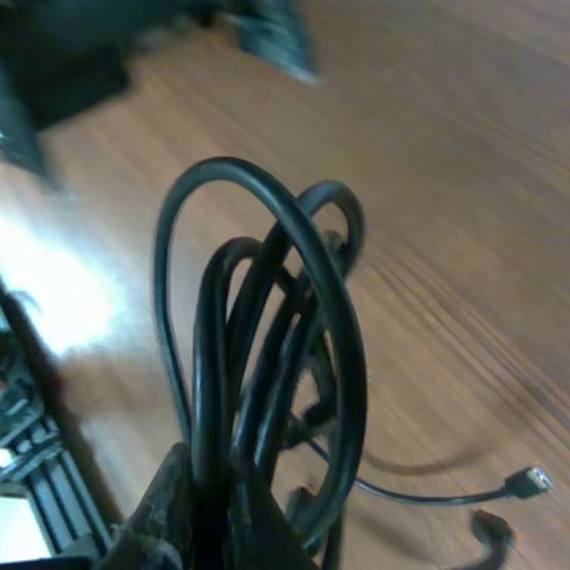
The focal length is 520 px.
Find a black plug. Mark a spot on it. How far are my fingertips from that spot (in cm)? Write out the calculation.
Where the fingertips would meet: pixel (216, 473), depth ≈ 9.5 cm
Black plug: pixel (526, 483), depth ≈ 36.4 cm
Ahead = object depth - fingertip depth = 36.4 - 9.5 = 26.9 cm
Right of the fingertips ≈ 22.1 cm
Down from the fingertips ≈ 10.8 cm
Total distance = sqrt(ahead^2 + right^2 + down^2) = sqrt(26.9^2 + 22.1^2 + 10.8^2) = 36.5 cm
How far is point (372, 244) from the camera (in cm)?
47.9
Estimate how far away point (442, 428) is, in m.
0.40
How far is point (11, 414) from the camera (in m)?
0.52
